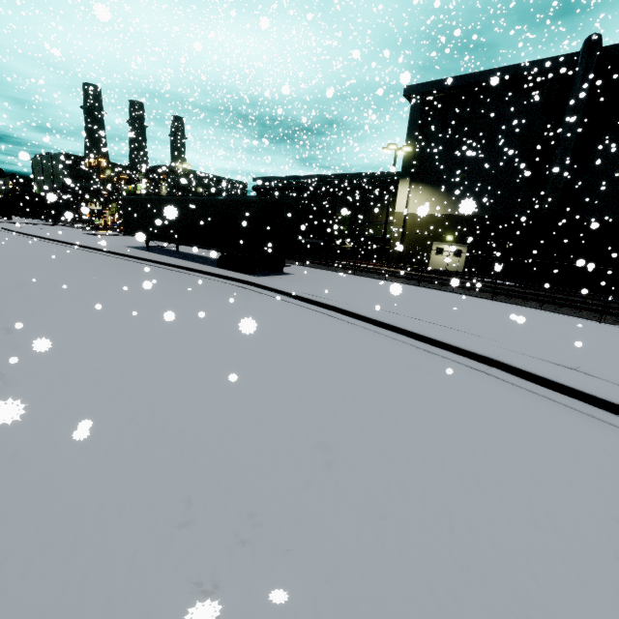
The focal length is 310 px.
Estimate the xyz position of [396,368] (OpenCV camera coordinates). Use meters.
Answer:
(1.77, 1.21, 6.32)

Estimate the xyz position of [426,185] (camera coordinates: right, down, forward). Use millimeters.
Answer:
(10832, -11551, 28766)

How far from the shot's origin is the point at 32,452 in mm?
3348

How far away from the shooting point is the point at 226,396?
188 inches

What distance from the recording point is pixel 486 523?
117 inches

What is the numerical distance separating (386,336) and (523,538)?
570cm

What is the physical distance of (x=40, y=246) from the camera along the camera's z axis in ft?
70.9

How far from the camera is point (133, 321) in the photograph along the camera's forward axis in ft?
25.7

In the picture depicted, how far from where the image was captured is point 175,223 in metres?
18.9

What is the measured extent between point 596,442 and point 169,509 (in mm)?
5606

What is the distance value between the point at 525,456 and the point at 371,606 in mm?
2936

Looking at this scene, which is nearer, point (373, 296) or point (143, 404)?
point (143, 404)

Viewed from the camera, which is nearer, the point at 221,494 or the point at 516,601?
the point at 516,601

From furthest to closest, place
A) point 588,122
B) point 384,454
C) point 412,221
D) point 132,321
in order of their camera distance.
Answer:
1. point 412,221
2. point 588,122
3. point 132,321
4. point 384,454

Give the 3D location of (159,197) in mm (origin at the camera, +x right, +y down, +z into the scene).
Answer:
(-9552, -7095, 19656)

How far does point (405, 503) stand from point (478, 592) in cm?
84

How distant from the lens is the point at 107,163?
254 ft

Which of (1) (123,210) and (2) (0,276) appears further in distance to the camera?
(1) (123,210)

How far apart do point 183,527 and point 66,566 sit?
0.81 meters

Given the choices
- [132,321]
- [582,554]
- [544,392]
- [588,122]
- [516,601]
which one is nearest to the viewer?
[516,601]

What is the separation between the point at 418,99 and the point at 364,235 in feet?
43.5

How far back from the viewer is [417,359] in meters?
6.98

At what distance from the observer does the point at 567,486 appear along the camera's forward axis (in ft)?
11.6
